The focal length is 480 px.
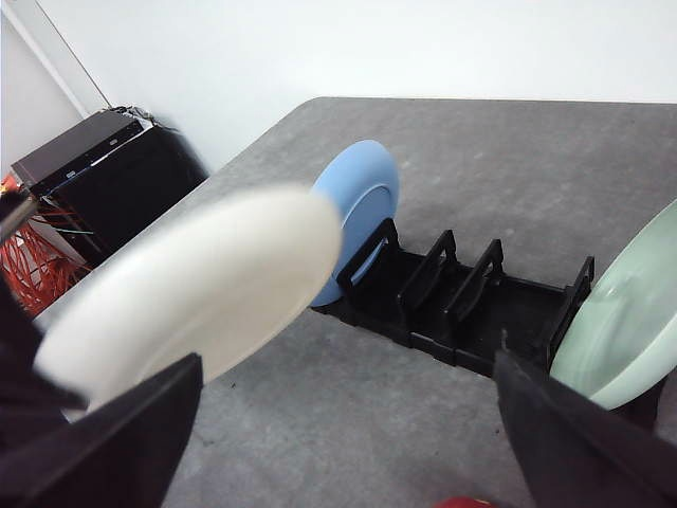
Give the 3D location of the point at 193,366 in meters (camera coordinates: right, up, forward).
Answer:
(-0.038, -0.028, 0.117)

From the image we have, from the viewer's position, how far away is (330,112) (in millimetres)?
1030

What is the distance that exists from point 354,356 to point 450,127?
0.46 metres

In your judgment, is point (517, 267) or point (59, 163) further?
point (59, 163)

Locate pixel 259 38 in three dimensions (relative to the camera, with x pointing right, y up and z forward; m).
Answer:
(-0.203, 0.493, 1.107)

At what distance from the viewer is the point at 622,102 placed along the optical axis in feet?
2.26

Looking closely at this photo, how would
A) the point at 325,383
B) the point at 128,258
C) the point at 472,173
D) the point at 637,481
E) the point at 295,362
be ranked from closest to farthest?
the point at 637,481, the point at 128,258, the point at 325,383, the point at 295,362, the point at 472,173

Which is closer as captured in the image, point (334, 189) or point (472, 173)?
point (334, 189)

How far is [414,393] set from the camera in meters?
0.47

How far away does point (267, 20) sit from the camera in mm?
1050

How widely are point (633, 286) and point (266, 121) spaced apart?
110.5 cm

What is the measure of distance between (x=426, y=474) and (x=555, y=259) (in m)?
0.27

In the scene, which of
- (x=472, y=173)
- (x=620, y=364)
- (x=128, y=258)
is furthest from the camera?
(x=472, y=173)

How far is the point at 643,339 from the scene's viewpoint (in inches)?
15.47

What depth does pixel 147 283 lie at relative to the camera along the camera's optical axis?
10.93 inches

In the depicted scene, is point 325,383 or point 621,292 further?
point 325,383

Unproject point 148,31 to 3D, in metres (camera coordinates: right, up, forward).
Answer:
(-0.585, 0.651, 1.415)

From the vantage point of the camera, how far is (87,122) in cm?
186.3

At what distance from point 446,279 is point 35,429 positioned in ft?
1.33

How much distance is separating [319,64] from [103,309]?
0.89 metres

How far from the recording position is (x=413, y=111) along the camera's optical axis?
35.31 inches

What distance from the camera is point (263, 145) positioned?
3.369 ft

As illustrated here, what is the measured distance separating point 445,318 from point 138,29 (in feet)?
4.73
